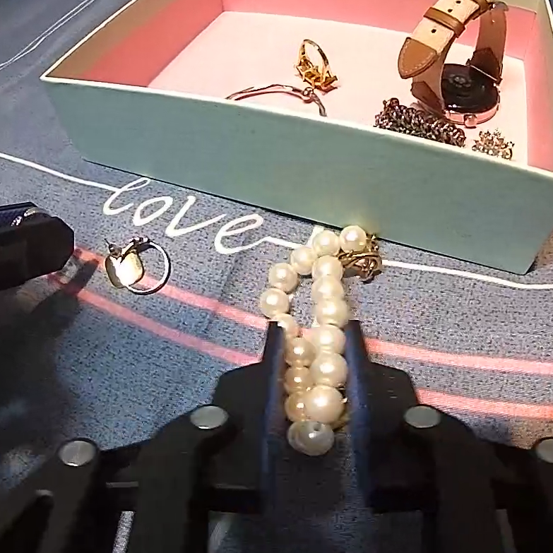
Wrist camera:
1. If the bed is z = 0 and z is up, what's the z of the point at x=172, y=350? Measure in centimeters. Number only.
0.0
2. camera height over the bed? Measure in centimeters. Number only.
12.5
